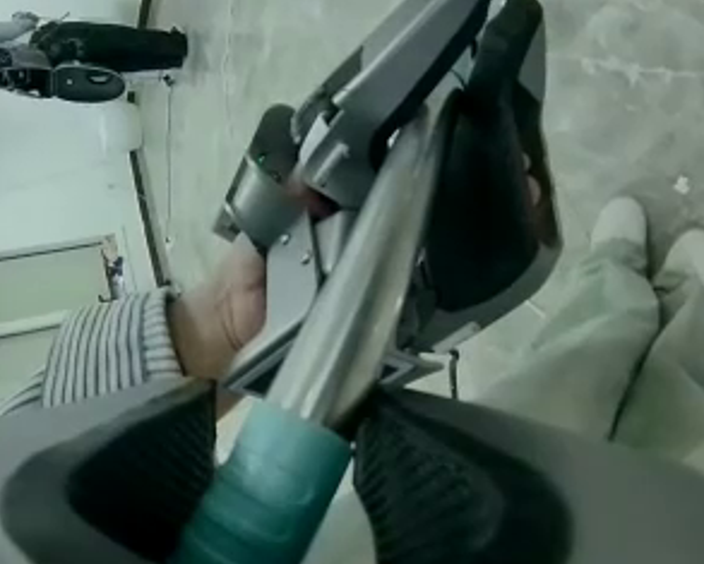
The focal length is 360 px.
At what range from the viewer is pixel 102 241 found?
3.291 metres

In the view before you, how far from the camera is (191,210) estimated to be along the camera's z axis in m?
2.383

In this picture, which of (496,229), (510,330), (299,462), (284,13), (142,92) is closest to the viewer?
(299,462)

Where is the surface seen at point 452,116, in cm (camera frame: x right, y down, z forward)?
(4.1, -6.2, 13.1)

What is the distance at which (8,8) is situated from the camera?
1.521 meters

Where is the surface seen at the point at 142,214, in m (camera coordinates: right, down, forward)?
(-2.242, -0.666, 3.452)

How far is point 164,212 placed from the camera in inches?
116.43

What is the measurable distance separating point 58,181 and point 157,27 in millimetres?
2040

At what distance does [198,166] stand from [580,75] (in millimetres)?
2108

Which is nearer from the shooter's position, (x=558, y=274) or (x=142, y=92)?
(x=558, y=274)

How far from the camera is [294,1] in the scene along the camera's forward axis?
3.360ft

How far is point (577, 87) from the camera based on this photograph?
568mm

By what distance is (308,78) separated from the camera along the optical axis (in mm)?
1104

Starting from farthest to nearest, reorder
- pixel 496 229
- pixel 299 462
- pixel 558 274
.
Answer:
pixel 558 274, pixel 496 229, pixel 299 462

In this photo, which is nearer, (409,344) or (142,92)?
(409,344)

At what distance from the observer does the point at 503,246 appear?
0.126 meters

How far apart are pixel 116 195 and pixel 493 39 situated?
4.190 metres

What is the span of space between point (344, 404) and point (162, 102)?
3107mm

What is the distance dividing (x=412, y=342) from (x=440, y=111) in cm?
8.9

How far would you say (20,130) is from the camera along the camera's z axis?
2.680m

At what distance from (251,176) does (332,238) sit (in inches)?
1.91

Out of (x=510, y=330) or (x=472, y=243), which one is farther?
(x=510, y=330)

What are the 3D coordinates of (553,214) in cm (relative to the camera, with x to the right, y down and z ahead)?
(7.5, -2.2, 12.9)
